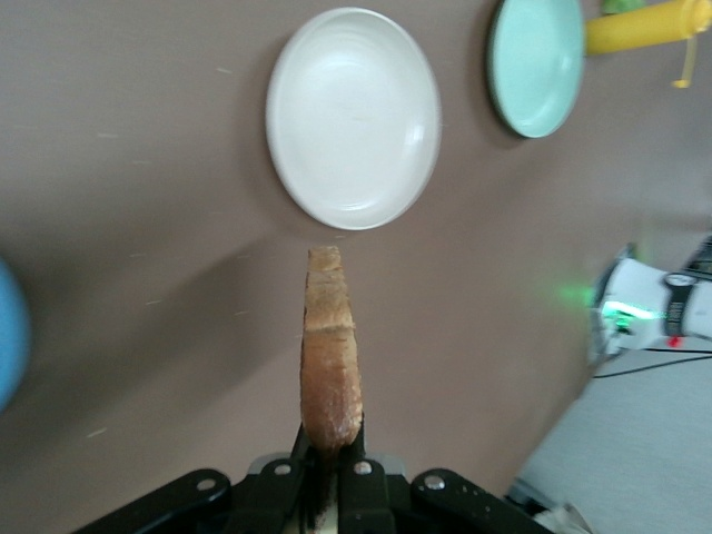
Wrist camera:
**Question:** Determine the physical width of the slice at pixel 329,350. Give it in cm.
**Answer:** It's about 1.7 centimetres across.

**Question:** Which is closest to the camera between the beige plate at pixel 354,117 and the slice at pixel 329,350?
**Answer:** The slice, I think.

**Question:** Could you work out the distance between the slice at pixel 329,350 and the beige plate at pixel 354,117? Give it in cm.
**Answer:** Close to 34.8 centimetres.

